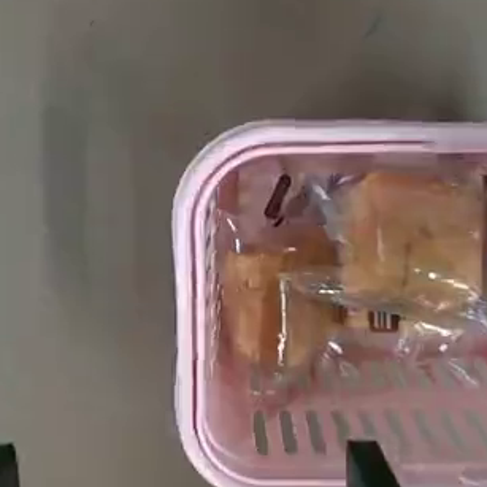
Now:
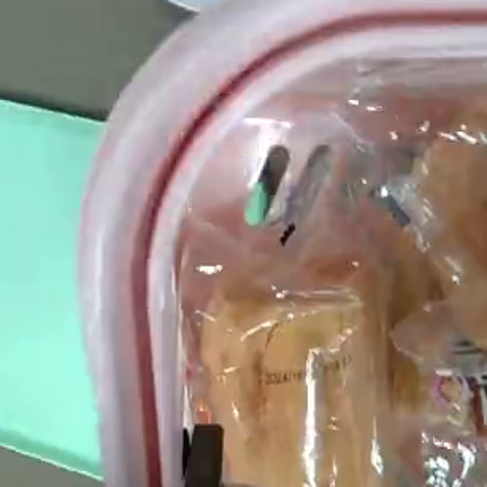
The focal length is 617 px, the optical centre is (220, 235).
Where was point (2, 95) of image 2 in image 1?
out of view
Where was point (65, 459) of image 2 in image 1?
out of view
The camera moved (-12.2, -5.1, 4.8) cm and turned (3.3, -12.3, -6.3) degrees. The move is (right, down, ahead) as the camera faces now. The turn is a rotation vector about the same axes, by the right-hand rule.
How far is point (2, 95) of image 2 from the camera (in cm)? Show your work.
In image 1: out of view, so can't triangulate
Depth ≈ 45.3 cm
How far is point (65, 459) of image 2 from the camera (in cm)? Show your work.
In image 1: out of view, so can't triangulate
Depth ≈ 48.4 cm
